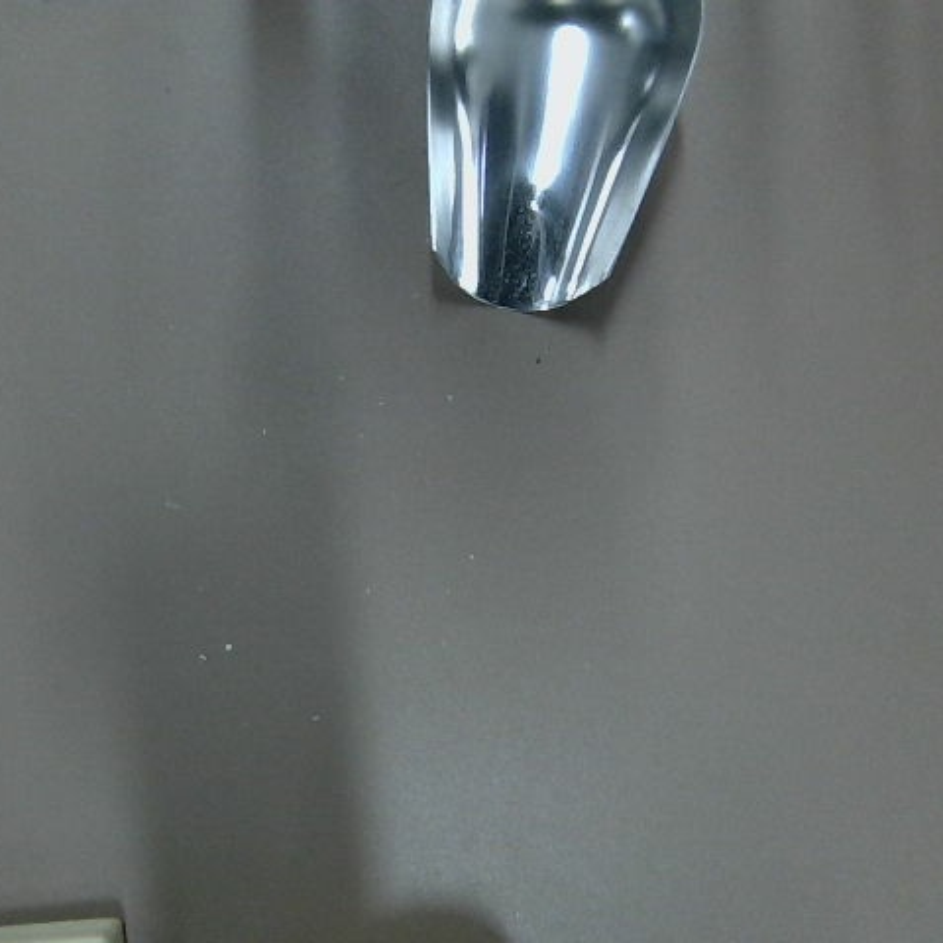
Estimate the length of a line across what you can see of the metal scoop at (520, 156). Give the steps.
Physical size ≈ 8.7 cm
Opposite edges: (429, 156), (659, 156)
Apparent size = 659 - 429 = 230 px
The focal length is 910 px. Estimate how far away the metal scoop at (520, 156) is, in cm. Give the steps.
Distance from the camera = focal length × physical size / apparent size = 910 × 8.7 / 230 = 34.4 cm
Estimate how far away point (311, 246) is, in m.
0.366
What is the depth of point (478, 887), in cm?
35.5
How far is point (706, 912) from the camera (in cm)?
35.1
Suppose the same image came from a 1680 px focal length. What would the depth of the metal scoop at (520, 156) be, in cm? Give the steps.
Distance from the camera = focal length × physical size / apparent size = 1680 × 8.7 / 230 = 63.5 cm
